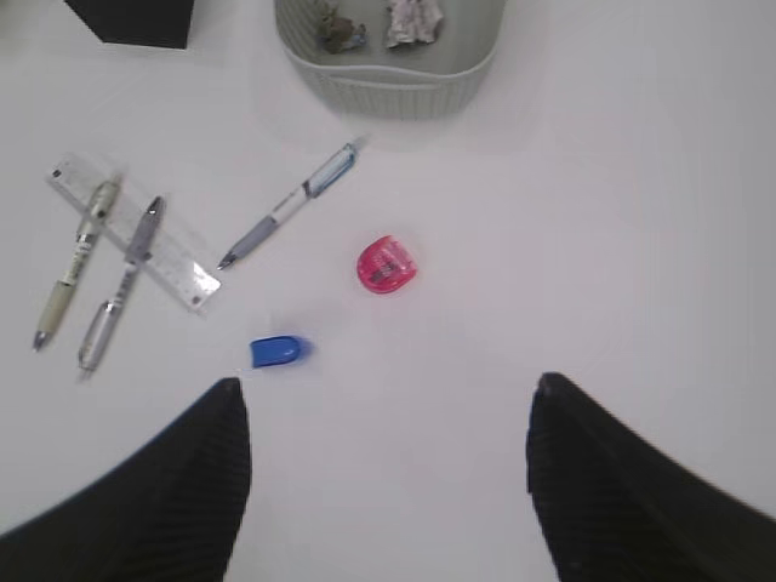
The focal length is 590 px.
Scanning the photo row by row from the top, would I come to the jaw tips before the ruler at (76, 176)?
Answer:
No.
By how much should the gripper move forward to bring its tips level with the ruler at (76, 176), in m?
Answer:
0.37 m forward.
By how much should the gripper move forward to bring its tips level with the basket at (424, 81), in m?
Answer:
0.30 m forward.
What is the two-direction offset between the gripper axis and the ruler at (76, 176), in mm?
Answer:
Move 235 mm to the left and 56 mm down.
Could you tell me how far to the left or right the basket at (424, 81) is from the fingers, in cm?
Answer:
Best guess: 3 cm to the right.
